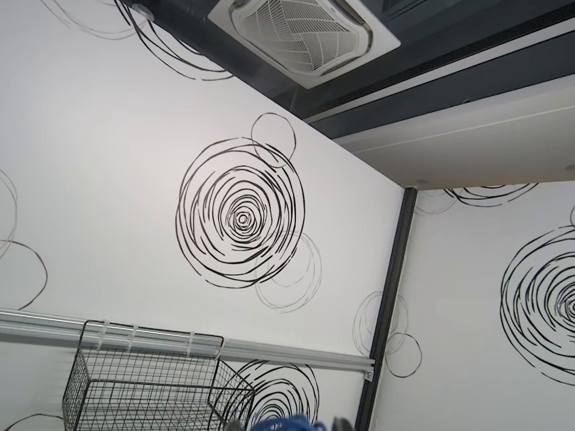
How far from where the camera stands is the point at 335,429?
8.1cm

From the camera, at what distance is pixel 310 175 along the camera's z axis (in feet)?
2.840

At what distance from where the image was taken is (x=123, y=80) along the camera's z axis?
2.029 ft

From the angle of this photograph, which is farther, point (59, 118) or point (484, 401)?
point (484, 401)

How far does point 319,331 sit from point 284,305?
0.458ft

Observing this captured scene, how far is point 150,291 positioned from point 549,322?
2.734ft

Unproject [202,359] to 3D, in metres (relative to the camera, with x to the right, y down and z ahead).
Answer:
(-0.177, 0.281, 0.688)

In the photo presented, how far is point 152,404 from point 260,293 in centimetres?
30.3

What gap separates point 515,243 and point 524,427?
1.244ft

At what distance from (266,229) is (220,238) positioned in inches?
4.63

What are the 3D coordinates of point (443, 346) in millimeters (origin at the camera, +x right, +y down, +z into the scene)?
(410, 326, 878)

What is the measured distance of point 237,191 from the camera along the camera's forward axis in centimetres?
75.1

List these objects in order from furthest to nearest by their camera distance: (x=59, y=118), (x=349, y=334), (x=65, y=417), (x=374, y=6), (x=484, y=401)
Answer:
(x=374, y=6) → (x=349, y=334) → (x=484, y=401) → (x=59, y=118) → (x=65, y=417)

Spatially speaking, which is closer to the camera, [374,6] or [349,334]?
[349,334]

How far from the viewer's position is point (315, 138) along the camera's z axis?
87.1cm

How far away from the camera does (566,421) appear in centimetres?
64.8

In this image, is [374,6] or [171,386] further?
[374,6]

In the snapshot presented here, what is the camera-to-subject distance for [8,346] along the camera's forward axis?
532 mm

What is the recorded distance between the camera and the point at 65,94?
1.866ft

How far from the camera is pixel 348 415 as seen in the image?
961mm

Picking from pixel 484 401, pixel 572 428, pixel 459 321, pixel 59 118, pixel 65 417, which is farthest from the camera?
pixel 459 321

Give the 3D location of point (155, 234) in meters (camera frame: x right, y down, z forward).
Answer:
(-0.256, 0.037, 0.653)

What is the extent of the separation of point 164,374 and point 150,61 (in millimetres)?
559
